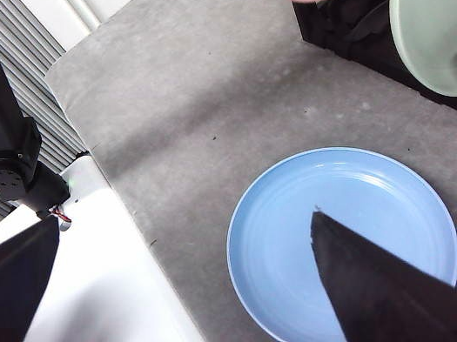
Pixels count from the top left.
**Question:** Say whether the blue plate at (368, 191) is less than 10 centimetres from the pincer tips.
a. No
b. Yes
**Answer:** a

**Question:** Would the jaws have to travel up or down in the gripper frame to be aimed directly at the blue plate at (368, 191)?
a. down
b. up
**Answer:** a

